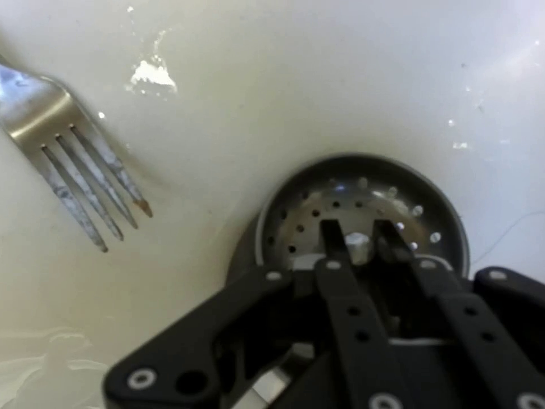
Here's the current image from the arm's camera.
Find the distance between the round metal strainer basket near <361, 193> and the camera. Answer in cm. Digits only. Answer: 18.5
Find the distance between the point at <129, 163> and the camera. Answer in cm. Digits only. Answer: 16.8
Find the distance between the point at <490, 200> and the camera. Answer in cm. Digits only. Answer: 20.6
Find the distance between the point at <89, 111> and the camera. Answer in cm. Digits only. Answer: 16.6
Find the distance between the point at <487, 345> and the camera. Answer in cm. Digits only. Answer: 8.5
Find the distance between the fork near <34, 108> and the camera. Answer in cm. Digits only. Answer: 15.8
